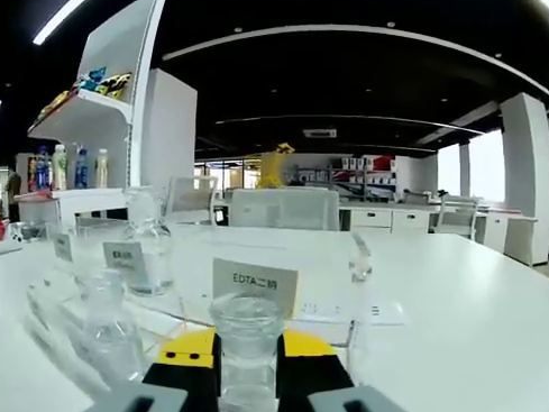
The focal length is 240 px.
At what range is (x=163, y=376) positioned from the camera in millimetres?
58

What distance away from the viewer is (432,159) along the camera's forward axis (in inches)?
208.89

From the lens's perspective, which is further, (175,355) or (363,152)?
(363,152)

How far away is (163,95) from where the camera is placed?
8.767ft

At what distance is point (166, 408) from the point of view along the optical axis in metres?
0.041

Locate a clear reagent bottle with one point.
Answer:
[247,380]

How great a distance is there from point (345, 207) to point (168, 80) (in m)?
2.820

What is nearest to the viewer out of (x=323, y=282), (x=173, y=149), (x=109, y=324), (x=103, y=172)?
(x=109, y=324)

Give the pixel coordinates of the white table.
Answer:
(490, 329)

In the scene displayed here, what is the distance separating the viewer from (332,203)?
0.938 metres

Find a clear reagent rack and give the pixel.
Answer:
(164, 335)

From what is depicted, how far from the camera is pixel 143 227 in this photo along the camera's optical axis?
0.173m

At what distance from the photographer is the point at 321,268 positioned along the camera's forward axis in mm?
459

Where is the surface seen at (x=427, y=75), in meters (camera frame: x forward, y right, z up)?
(2.656, 2.379, 1.999)

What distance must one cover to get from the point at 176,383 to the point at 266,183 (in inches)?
96.08

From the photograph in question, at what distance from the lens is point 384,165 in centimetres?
570.2

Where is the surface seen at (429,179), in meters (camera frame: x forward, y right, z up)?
(5.341, 4.166, 0.763)

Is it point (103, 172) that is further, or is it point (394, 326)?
point (103, 172)

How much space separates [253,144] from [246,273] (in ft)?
18.609

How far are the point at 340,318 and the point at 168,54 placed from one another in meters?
3.464
